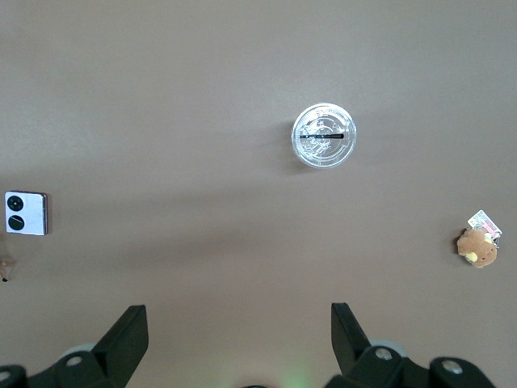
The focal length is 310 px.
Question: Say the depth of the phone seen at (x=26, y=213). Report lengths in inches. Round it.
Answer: approx. 24 inches

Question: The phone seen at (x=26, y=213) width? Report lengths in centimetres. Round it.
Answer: approx. 8 centimetres

